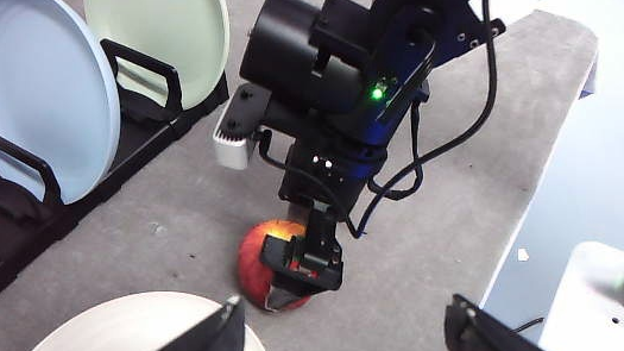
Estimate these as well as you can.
Prompt: how far in front of the tool tip is the plate at pixel (x=115, y=345), along the approach
(Unit: mm) Return JSON.
Response: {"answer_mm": 253}

Prompt: Is the apple at pixel (x=252, y=261) inside 200 mm of the manipulator's finger tips? Return JSON.
Response: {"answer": false}

Prompt: Am I to the right of the plate at pixel (x=115, y=345), meaning I should slide left? Return JSON.
Response: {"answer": true}

Prompt: According to the camera on the gripper, do we move up or down to point at the plate at pixel (x=115, y=345)? Return JSON.
Response: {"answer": "down"}

